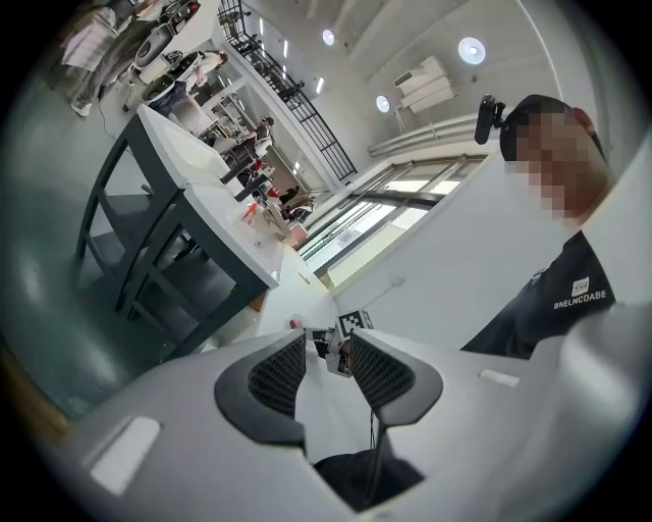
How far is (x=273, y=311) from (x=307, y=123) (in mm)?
6103

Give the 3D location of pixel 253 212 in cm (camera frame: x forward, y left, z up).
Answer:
(78.6, 41.8, 25.0)

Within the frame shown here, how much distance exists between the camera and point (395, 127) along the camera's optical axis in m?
4.135

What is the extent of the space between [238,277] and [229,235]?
0.452 feet

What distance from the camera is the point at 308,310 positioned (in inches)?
25.48

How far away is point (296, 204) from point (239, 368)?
4.698 meters

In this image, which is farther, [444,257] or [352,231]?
[352,231]

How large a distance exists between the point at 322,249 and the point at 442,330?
8.417ft

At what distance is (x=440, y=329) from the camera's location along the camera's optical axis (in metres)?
0.688

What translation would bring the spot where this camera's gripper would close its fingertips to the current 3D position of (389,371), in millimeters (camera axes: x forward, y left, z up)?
(-41, -25, -9)

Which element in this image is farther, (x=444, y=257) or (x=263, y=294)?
(x=444, y=257)

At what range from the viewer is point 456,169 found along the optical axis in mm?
2435

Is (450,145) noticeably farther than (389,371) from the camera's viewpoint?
Yes

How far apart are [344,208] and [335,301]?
10.496ft

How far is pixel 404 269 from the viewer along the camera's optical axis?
3.713 feet

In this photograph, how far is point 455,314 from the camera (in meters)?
0.686

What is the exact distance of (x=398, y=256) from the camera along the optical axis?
4.157 ft

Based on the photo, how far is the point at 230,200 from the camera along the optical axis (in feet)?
1.894

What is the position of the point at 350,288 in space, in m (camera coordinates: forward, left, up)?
(1.339, -0.202, -0.273)

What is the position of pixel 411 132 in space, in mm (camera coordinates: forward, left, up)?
(3360, -2382, 3615)

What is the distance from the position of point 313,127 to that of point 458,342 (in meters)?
6.274

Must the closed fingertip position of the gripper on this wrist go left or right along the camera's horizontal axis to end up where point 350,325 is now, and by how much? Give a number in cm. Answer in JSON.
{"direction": "right", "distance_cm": 4.5}

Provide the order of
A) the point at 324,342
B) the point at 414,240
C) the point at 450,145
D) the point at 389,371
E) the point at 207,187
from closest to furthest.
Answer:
the point at 389,371
the point at 324,342
the point at 207,187
the point at 414,240
the point at 450,145

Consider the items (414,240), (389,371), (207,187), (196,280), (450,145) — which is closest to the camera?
(389,371)

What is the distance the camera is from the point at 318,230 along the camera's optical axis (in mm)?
3965

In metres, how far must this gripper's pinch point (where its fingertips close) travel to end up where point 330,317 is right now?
0.808

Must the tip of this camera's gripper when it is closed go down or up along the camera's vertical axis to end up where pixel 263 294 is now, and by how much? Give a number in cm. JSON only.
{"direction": "down", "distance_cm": 7.1}
